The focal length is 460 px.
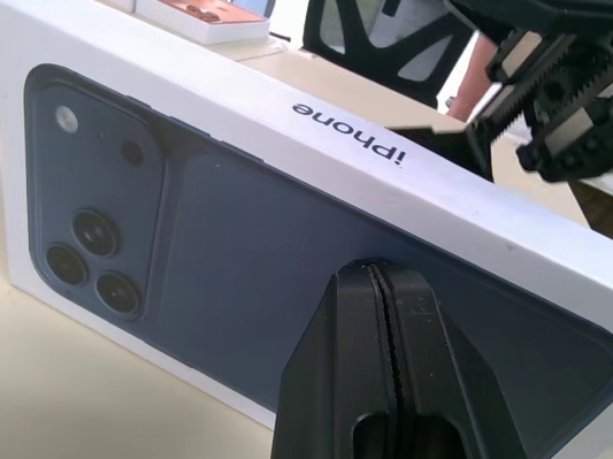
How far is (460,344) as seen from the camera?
0.068 meters

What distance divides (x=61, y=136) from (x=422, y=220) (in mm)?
92

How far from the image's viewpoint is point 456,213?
9.4cm

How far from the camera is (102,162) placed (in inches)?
4.61

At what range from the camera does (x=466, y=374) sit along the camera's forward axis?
6.2 cm

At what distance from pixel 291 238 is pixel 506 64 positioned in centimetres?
11.9

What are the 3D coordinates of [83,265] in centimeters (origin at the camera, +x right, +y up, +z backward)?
(-6.5, -1.1, -13.5)

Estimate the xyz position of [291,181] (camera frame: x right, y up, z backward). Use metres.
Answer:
(-0.003, 0.011, -0.102)

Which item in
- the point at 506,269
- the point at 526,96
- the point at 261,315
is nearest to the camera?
the point at 506,269

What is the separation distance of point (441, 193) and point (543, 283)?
0.095 ft

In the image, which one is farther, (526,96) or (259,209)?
(526,96)

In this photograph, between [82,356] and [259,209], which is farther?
[82,356]

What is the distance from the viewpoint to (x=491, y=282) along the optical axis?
0.318 ft

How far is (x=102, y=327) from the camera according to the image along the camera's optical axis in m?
0.145

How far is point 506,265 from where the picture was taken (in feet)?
0.310

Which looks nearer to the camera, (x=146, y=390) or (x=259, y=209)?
(x=259, y=209)

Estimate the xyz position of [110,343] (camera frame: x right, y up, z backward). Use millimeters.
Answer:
(-62, -36, -146)

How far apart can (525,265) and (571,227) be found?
0.024 metres

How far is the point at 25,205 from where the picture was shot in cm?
13.1

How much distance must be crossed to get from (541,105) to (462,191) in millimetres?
72

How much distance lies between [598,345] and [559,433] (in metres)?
0.028

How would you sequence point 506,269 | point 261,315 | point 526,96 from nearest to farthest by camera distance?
point 506,269, point 261,315, point 526,96

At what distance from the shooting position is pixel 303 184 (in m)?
0.102
